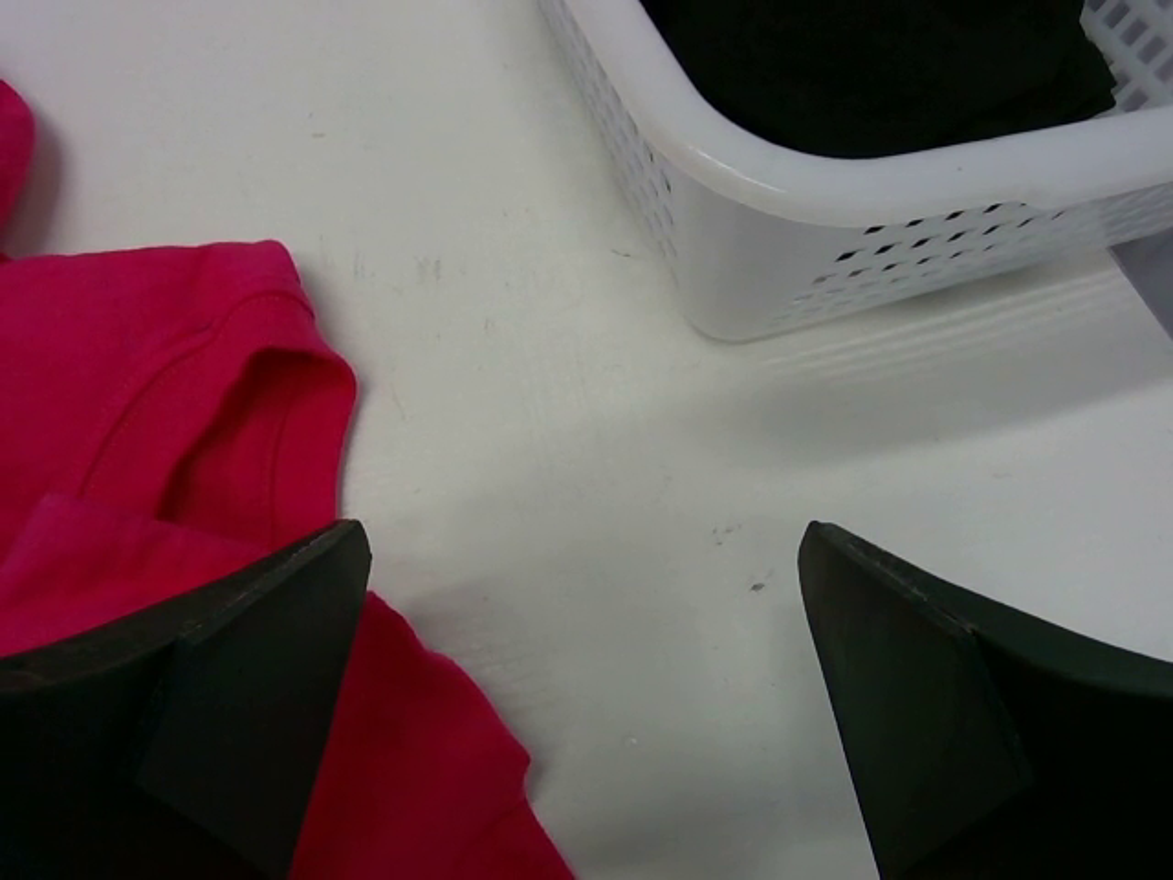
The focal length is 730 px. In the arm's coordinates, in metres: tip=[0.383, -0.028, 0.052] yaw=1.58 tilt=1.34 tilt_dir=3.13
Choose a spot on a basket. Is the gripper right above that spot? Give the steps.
Basket: at (779, 239)
Spot straight below the gripper: (568, 602)
Gap right in the image ≈ 0.042 m
Gap up in the image ≈ 0.060 m
Image right, in the arm's axes = (cos(yaw), sin(yaw)) = (cos(1.58), sin(1.58)) = (-0.009, 1.000)
Image up, in the arm's axes = (-sin(yaw), cos(yaw)) = (-1.000, -0.009)
Move = gap right × image right + gap up × image up = 0.042 × (-0.009, 1.000) + 0.060 × (-1.000, -0.009) = (-0.060, 0.041) m
New position = tip + move = (0.383, -0.028) + (-0.060, 0.041) = (0.323, 0.013) m
Distance to move = √((-0.060)² + 0.041²) = 0.073 m
Lined up (within 0.02 m)? 0.073 ≥ 0.02, so no
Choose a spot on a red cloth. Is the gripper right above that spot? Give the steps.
Red cloth: at (176, 398)
Spot straight below the gripper: (568, 602)
Gap right in the image ≈ -0.105 m
Gap up in the image ≈ 0.046 m
Image right, in the arm's axes = (cos(yaw), sin(yaw)) = (cos(1.58), sin(1.58)) = (-0.009, 1.000)
Image up, in the arm's axes = (-sin(yaw), cos(yaw)) = (-1.000, -0.009)
Move = gap right × image right + gap up × image up = -0.105 × (-0.009, 1.000) + 0.046 × (-1.000, -0.009) = (-0.045, -0.105) m
New position = tip + move = (0.383, -0.028) + (-0.045, -0.105) = (0.338, -0.133) m
Distance to move = √((-0.045)² + (-0.105)²) = 0.114 m
Lined up (within 0.02 m)? 0.114 ≥ 0.02, so no
